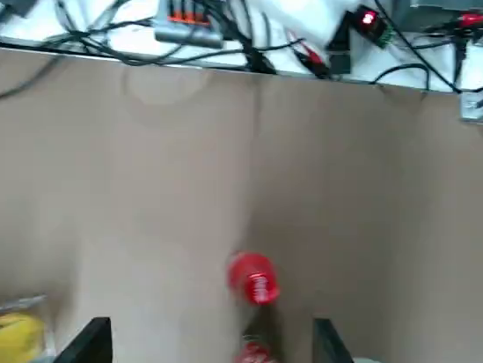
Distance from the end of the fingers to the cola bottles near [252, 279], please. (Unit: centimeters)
13.2 centimeters, roughly.
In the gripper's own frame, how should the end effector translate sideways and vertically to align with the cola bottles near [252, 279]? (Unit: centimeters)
Shift 2.3 centimeters to the right and 2.1 centimeters down.
